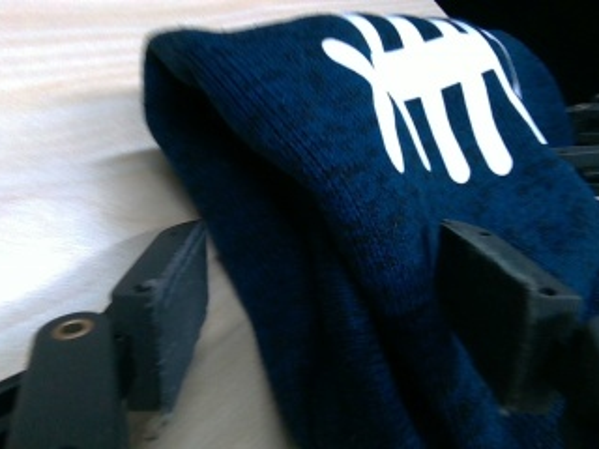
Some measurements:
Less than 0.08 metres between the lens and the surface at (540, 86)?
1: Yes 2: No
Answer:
2
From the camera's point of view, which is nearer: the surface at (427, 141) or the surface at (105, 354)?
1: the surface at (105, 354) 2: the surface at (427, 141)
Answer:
1
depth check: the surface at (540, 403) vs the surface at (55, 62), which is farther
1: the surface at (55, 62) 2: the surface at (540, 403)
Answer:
1
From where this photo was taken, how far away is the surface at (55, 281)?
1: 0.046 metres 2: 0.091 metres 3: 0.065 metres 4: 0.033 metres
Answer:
2
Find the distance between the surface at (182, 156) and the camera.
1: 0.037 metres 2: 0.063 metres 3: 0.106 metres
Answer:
3
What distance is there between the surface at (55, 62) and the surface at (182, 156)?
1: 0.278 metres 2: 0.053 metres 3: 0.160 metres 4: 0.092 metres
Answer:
2
